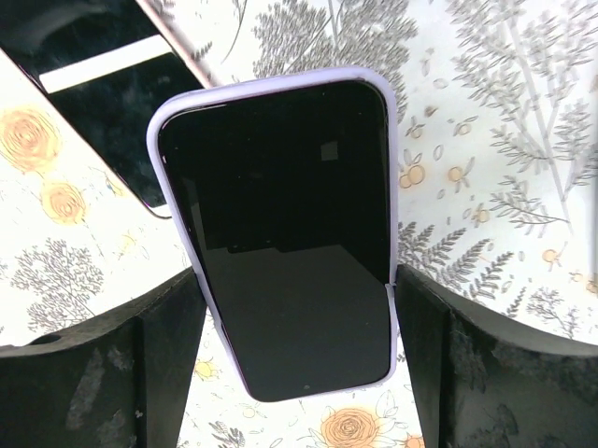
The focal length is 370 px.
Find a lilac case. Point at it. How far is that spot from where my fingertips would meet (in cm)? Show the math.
Where the fingertips would meet: pixel (298, 275), depth ≈ 14.9 cm
Lilac case: pixel (281, 234), depth ≈ 12.5 cm
Ahead = object depth - fingertip depth = 12.5 - 14.9 = -2.4 cm
Right of the fingertips ≈ -0.5 cm
Down from the fingertips ≈ -1.7 cm
Distance = √(ahead² + right² + down²) = √((-2.4)² + (-0.5)² + (-1.7)²) = 3.0 cm
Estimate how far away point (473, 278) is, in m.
0.242
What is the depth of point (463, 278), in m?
0.242
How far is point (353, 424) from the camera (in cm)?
27.5
